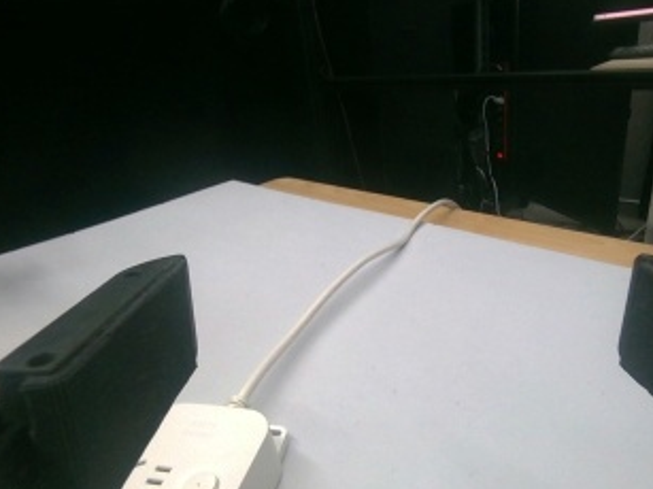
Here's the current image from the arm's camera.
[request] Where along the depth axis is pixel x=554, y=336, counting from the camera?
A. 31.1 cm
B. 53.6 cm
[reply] A. 31.1 cm
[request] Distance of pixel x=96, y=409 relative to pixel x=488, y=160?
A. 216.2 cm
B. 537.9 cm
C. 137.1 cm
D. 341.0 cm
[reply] A. 216.2 cm
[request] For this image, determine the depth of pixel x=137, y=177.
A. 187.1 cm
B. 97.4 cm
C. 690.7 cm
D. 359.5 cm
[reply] B. 97.4 cm
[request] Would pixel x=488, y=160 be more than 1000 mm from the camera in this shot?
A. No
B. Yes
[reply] B. Yes
